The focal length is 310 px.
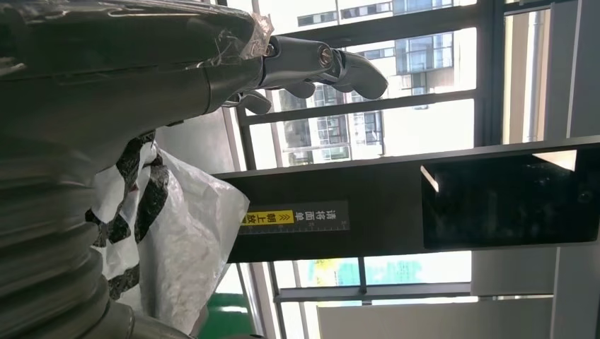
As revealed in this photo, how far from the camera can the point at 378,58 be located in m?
2.351

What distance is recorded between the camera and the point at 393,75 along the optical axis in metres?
2.359

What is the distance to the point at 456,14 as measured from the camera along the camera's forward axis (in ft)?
7.025

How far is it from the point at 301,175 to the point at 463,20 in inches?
91.66

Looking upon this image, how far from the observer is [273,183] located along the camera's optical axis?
435 mm

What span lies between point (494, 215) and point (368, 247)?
0.562ft

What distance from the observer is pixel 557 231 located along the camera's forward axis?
393 mm

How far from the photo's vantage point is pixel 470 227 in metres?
0.410

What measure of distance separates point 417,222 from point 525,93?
7.591 feet

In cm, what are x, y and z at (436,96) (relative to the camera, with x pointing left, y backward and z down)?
(-101.6, -230.8, -57.4)

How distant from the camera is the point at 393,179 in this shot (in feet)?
1.351

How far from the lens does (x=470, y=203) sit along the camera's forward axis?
0.401m

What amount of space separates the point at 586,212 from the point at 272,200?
40.8 centimetres

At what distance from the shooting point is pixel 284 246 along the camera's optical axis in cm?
45.7

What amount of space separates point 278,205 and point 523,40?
8.058ft

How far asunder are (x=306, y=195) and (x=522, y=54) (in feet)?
7.910

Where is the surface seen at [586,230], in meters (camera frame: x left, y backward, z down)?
(-0.364, -0.387, 0.076)

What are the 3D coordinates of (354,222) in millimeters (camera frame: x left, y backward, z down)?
(-73, -431, 72)
